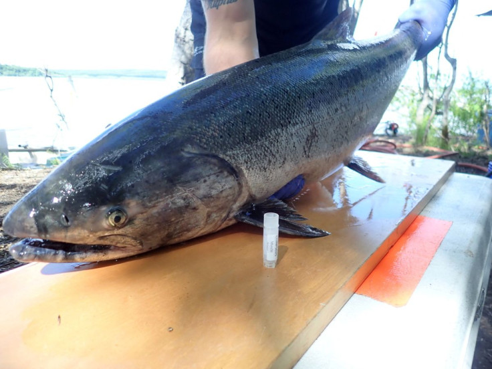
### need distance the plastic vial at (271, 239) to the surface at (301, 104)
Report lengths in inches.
~6.5 in

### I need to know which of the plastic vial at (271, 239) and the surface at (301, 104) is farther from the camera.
the surface at (301, 104)

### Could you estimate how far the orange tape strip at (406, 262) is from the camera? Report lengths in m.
~0.445 m

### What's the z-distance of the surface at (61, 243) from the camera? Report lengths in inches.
~15.2 in

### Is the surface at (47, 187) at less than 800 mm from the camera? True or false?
true

